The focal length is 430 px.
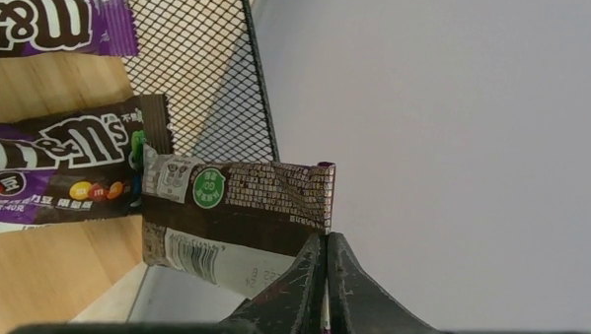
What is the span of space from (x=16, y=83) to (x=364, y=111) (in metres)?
0.383

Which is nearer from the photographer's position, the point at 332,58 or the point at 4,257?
the point at 4,257

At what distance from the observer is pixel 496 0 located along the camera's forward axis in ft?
1.624

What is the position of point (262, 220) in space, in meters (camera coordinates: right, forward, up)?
(-0.012, 0.161, -0.020)

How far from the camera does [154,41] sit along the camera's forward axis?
212 millimetres

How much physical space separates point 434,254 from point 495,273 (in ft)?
0.195

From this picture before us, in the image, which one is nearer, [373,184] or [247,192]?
[247,192]

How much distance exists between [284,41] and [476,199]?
1.156 feet

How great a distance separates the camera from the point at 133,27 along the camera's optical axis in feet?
0.699

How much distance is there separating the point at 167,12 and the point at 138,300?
0.365 m

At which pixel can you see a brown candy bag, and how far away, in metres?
[237,212], 0.169 metres

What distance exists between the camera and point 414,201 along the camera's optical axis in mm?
440

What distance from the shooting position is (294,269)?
0.106 metres

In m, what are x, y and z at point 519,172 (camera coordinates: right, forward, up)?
(0.224, 0.404, -0.006)

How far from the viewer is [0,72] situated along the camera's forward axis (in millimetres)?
182

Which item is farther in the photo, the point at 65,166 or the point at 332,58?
the point at 332,58

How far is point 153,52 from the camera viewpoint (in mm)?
216

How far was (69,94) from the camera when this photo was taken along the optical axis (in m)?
0.208
